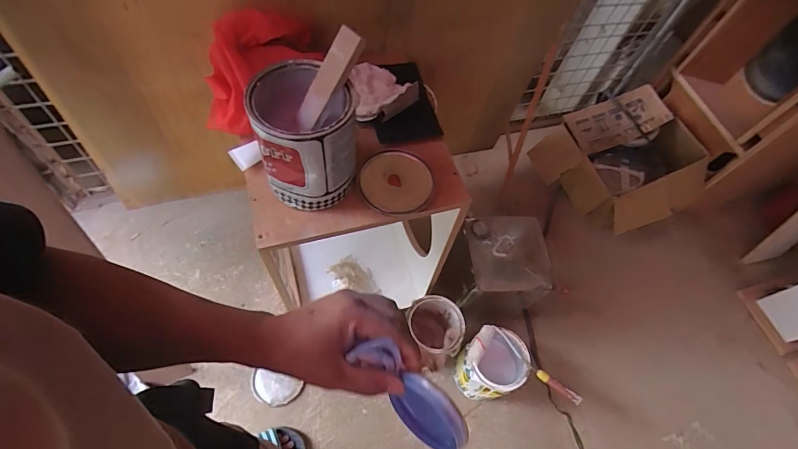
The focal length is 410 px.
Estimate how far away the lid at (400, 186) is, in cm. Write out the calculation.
Opposite edges: (358, 182), (434, 182)
Actual size ≈ 14.8 cm
Size in the image = 434 - 358 = 76 px
Distance from the camera = focal length * actual size / size in the image = 410 * 14.8 / 76 = 79.8 cm
